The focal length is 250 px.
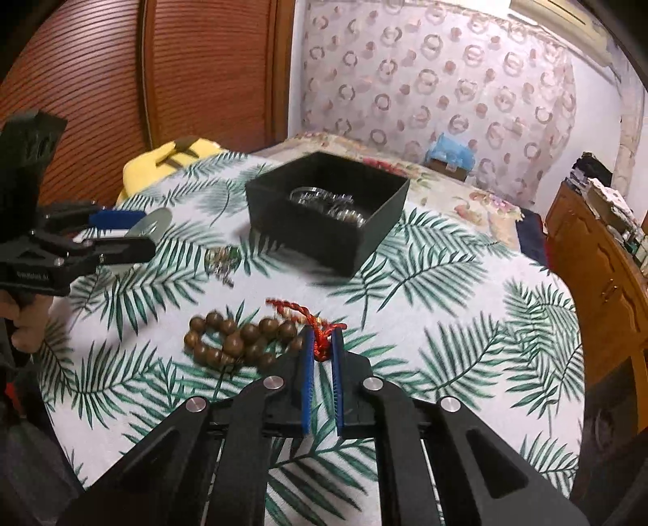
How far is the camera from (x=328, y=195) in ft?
0.915

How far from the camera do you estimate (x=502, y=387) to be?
0.485 feet

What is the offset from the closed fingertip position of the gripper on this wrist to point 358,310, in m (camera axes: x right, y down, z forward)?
(0.027, -0.006, 0.070)

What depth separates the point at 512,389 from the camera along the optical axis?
14.5 centimetres

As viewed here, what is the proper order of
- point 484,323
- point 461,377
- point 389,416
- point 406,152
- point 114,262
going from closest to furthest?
point 389,416, point 114,262, point 461,377, point 484,323, point 406,152

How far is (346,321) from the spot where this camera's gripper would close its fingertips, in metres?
0.065

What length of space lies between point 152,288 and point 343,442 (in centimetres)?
21.1

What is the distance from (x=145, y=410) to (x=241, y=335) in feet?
0.317

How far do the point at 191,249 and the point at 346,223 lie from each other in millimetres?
167

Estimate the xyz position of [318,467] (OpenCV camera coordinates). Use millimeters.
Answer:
(-3, 115, 115)

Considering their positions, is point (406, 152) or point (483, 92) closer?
point (483, 92)

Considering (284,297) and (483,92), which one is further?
(483,92)

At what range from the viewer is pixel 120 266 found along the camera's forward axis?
124 millimetres

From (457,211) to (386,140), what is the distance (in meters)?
1.243

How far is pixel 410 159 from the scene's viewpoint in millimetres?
1842

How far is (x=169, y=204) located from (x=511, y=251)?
48.5 centimetres

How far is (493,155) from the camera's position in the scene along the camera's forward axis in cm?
145.4

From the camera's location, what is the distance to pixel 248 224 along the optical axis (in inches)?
10.74

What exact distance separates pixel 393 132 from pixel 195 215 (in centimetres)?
198.3

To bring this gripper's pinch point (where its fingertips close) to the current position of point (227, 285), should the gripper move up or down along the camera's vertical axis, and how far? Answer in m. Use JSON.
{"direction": "up", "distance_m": 0.026}

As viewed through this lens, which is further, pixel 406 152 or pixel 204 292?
pixel 406 152

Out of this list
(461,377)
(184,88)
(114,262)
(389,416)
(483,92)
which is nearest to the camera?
(389,416)

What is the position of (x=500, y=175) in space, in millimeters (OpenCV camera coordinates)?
(1410, -776, 1496)

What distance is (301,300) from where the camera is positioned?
0.204 m

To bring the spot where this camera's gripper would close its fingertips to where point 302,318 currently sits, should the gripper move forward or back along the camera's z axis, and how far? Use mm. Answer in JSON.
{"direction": "forward", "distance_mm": 57}

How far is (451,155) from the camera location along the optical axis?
5.196ft

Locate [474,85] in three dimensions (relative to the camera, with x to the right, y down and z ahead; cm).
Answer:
(113.2, -139.6, 119.6)
